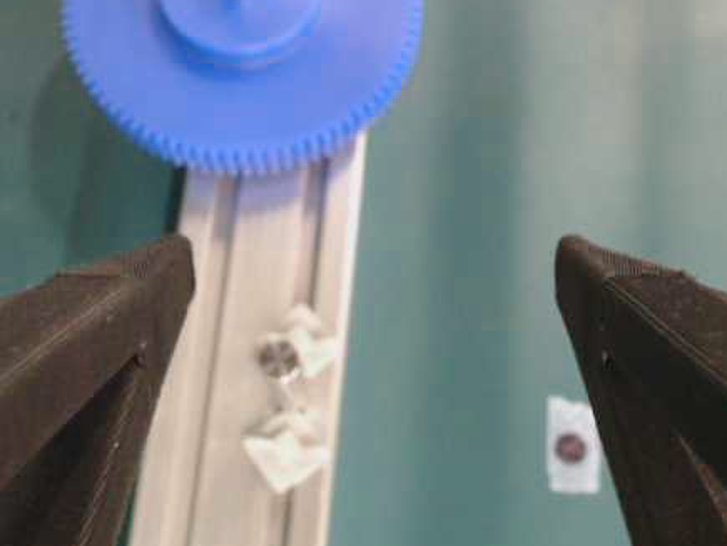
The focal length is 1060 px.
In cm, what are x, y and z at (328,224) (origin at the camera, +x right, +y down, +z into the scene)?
(-1.2, -1.7, 36.6)

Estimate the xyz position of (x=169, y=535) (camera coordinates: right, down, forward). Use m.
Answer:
(-0.059, 0.080, 0.333)

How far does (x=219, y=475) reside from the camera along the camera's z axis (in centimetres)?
33.8

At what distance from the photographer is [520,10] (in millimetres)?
419

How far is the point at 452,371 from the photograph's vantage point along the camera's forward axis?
37.3 cm

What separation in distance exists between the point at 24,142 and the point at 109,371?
11.68 inches

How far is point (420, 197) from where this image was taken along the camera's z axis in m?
0.397

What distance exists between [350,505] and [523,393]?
7.1 cm

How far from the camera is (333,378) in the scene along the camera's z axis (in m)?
0.347

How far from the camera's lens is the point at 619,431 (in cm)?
13.7

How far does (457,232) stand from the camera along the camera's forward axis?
0.392 meters

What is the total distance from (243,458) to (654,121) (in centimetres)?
20.3

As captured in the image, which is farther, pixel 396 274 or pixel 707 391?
pixel 396 274

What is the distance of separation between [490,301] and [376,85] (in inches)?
3.58

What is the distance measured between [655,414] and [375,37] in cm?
23.7

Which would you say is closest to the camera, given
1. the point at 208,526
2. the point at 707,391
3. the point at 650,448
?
the point at 707,391

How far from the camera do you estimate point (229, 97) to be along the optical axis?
1.129 ft

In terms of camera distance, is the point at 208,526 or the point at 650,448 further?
the point at 208,526

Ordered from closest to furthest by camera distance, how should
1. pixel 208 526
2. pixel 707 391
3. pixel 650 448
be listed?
pixel 707 391
pixel 650 448
pixel 208 526

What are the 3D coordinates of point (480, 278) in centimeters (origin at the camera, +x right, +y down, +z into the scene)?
(4.3, 0.2, 38.6)

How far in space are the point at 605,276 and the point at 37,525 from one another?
7.6cm

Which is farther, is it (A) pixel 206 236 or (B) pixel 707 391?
(A) pixel 206 236

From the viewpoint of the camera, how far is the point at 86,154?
40.6cm
